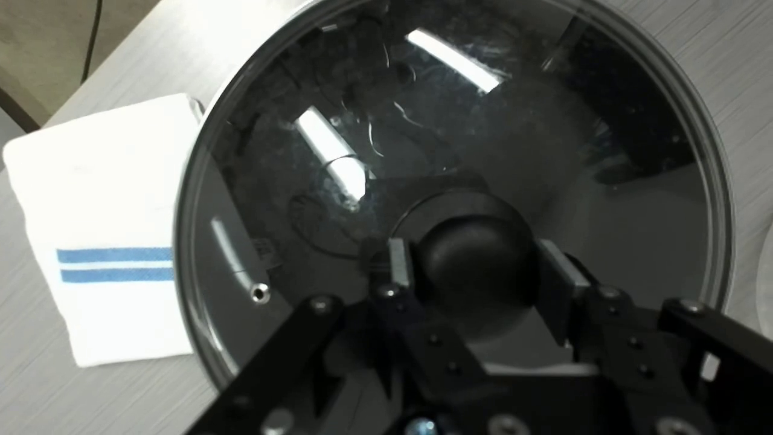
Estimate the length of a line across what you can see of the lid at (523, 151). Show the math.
Physical size ≈ 24.5 cm
Endpoints: (179, 209), (711, 120)
Apparent size = √((711 − 179)² + (209 − 120)²) = 539 px
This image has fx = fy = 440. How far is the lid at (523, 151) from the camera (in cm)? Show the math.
Depth = focal length × physical size / apparent size = 440 × 24.5 / 539 = 20.0 cm
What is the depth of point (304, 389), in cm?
9.6
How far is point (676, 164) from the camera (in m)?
0.203
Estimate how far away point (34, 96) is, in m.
1.071
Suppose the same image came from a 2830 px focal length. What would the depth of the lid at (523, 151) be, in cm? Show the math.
Depth = focal length × physical size / apparent size = 2830 × 24.5 / 539 = 128.6 cm
